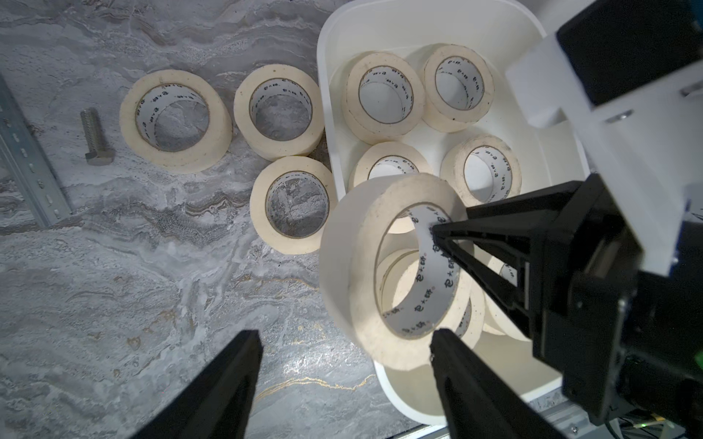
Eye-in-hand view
Prompt: How far is it from the table seen at (114, 284) over to the art tape seen at (352, 103)?
Response: 0.361 metres

Prompt: How far is the spot at (422, 82) located from the spot at (296, 22)?
Response: 0.208 metres

Prompt: How far is the art tape seen at (352, 103) from me, looking through this camera?
Response: 0.329 metres

Prompt: please estimate depth for the storage box seen at (419, 23)
Response: 0.342 metres

Prompt: Find the distance between the spot at (234, 76) and the camera.
Response: 0.347 metres

Prompt: Checking: how far is the table seen at (114, 284) from my camera right now?
Response: 0.294 metres

Prompt: What is the distance between the camera and the spot at (422, 82)?
Response: 0.359 metres

Prompt: ok so the spot at (296, 22) and the spot at (150, 269), which one is further away from the camera in this shot
Response: the spot at (296, 22)

